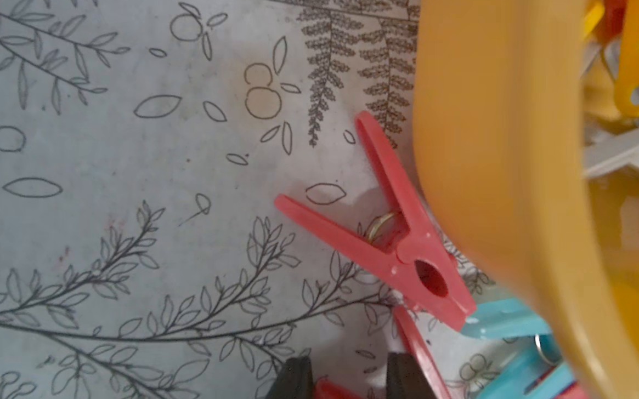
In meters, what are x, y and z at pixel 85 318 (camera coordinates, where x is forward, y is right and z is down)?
(0.093, -0.055, 0.026)

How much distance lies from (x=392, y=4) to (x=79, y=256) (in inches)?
3.80

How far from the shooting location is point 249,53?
90 mm

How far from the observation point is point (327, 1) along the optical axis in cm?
9.0

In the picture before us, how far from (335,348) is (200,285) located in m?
0.038

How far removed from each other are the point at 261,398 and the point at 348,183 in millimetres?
56

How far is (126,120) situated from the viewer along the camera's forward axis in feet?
0.291

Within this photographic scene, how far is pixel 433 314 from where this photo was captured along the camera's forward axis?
95 mm

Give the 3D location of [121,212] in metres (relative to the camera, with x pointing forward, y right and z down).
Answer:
(0.091, -0.047, 0.002)

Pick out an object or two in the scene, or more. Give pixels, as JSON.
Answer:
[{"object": "box wall", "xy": [495, 57]}]

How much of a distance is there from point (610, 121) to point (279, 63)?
0.304ft

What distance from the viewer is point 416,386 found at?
83 millimetres

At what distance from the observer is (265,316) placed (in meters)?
0.098

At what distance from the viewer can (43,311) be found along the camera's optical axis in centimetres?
9.2

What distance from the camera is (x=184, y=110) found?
0.090 metres
